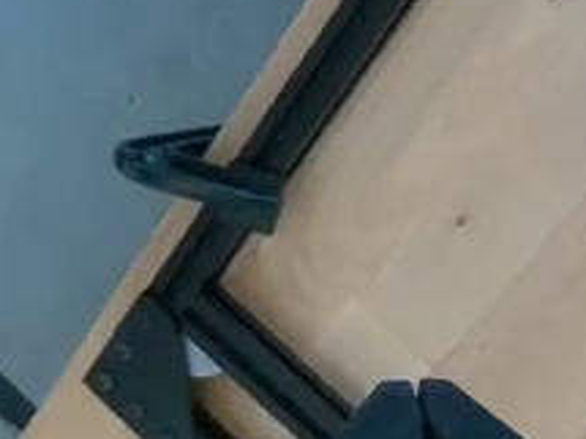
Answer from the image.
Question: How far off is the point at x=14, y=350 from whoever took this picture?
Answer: About 1.581 m.

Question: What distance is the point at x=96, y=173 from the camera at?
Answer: About 1.448 m.

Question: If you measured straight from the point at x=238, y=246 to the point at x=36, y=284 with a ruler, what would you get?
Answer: About 1.216 m.

